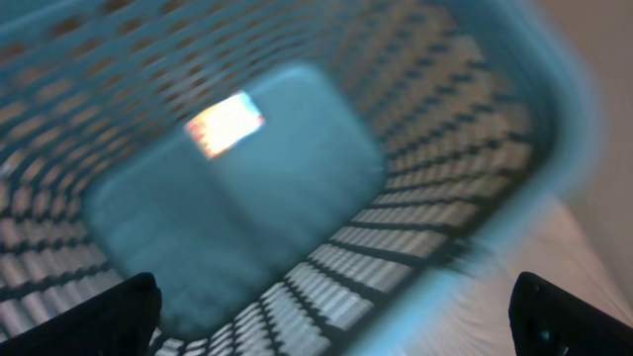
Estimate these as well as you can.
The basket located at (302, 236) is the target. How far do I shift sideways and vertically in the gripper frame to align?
0.020 m left / 0.180 m down
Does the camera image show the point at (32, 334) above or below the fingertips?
below
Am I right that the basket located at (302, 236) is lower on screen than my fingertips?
no
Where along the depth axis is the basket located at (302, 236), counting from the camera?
0.419 m
